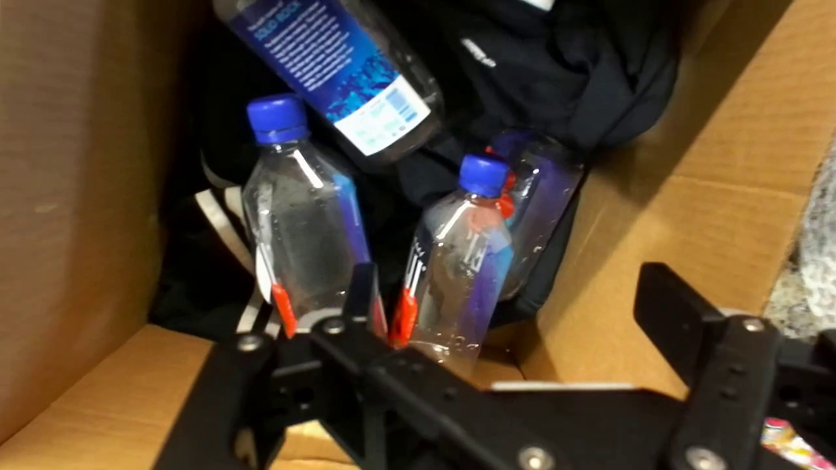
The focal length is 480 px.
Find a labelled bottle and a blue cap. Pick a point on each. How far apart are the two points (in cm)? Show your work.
Labelled bottle: pixel (300, 193), depth ≈ 26.8 cm
Blue cap: pixel (277, 111), depth ≈ 26.3 cm
Difference across the image ≈ 4.6 cm
Depth difference = 26.8 - 26.3 = 0.5 cm
Straight-line distance = sqrt(difference across the image^2 + depth difference^2) = sqrt(4.6^2 + 0.5^2) = 4.6 cm
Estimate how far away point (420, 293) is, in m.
0.332
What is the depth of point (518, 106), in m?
0.345
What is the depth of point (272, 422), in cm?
11.0
